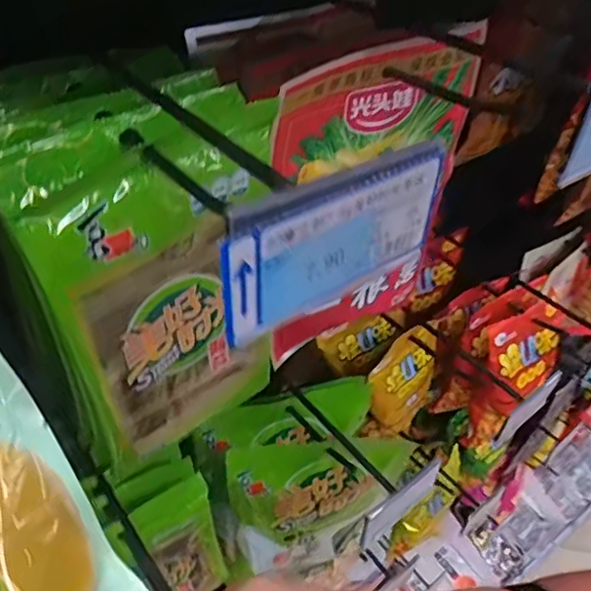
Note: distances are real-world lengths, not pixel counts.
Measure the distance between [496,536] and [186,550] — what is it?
106.6 centimetres

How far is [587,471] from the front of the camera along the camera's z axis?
4.837ft

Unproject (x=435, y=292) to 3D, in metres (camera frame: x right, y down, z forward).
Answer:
(0.185, -0.005, 0.761)

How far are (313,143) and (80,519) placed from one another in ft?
0.82

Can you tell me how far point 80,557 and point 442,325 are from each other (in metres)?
0.52

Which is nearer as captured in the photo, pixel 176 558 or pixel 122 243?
pixel 122 243

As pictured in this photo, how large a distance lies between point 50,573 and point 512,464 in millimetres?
1013

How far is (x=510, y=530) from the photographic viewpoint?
4.489 feet

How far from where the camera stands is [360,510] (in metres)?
0.58

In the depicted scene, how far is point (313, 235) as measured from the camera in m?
0.17

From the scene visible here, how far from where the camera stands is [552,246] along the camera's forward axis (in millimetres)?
728

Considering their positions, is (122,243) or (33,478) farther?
(122,243)

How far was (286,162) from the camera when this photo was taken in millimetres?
357

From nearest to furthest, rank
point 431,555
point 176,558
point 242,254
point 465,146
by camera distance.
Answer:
point 242,254 < point 176,558 < point 465,146 < point 431,555

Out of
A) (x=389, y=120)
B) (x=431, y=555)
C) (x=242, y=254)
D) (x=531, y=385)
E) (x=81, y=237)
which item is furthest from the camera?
(x=431, y=555)

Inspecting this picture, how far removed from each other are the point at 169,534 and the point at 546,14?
23.33 inches

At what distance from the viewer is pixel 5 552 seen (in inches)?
7.15

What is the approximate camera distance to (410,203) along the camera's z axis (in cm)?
19.0

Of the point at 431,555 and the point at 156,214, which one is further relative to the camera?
the point at 431,555

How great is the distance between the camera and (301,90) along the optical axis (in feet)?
1.05

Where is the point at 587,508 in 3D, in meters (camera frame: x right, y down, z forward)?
(0.735, 0.536, 1.447)

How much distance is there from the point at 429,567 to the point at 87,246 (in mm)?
1340

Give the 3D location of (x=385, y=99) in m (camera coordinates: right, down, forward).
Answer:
(0.057, -0.125, 0.366)
